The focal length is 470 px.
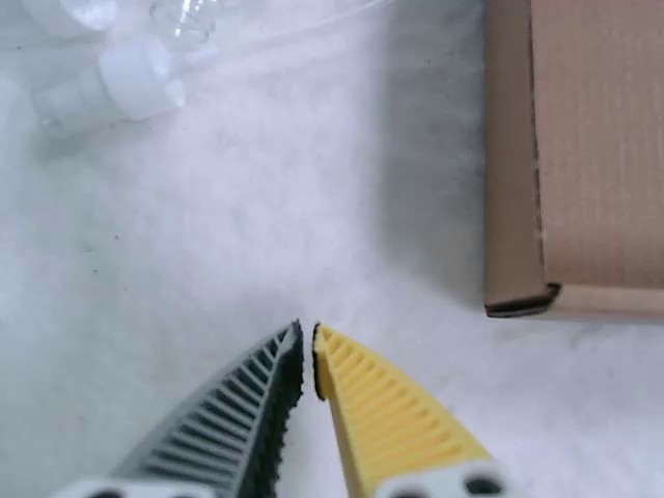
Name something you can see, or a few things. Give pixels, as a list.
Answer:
- clear bottle [198,16]

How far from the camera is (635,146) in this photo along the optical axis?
0.438 feet

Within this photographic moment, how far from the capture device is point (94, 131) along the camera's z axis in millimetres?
154

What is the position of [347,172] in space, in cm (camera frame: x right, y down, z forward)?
(0.7, -2.2, 14.7)

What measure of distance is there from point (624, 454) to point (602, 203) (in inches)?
2.99

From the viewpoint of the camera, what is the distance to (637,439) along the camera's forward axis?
0.464 ft

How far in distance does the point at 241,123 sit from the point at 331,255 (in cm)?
5.1

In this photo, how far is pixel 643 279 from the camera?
0.133 m

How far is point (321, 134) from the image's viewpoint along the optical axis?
5.83 inches

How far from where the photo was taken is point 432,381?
146 mm

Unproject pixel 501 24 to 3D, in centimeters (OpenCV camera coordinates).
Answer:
(5.5, -6.8, 14.7)

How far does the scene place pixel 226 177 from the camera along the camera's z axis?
5.98 inches

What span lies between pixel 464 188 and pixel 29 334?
14.6 cm

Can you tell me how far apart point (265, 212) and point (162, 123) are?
4.3 cm

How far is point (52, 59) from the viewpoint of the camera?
0.501 feet
